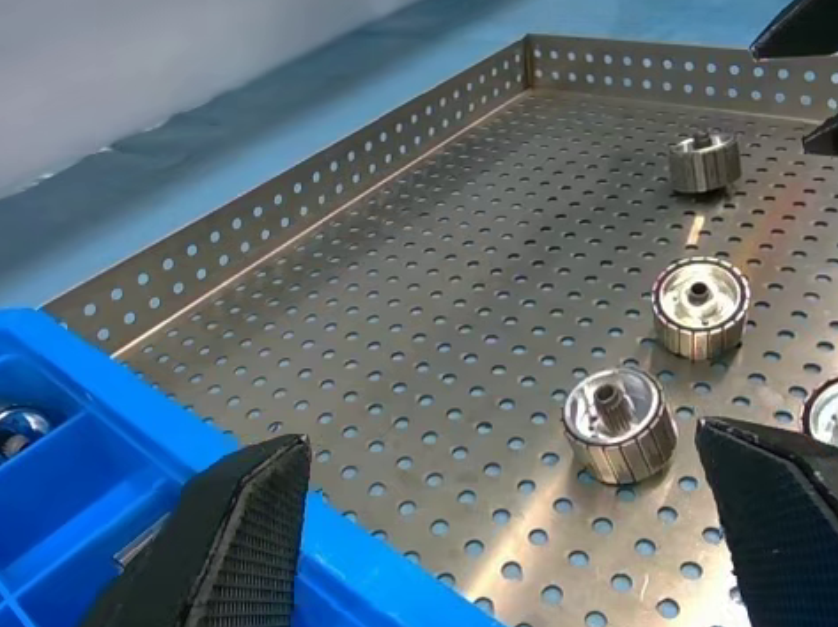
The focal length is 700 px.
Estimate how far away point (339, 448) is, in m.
0.297
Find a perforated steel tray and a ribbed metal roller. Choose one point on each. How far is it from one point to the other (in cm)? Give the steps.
Perforated steel tray: at (403, 303), depth ≈ 36.5 cm
Ribbed metal roller: at (706, 163), depth ≈ 38.6 cm
Offset in the image plane ≈ 18.6 cm
Depth offset = 38.6 − 36.5 = 2.1 cm
Straight-line distance = √(offset in the image plane² + depth offset²) = √(18.6² + 2.1²) = 18.7 cm
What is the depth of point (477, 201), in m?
0.441
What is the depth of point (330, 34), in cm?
73.2
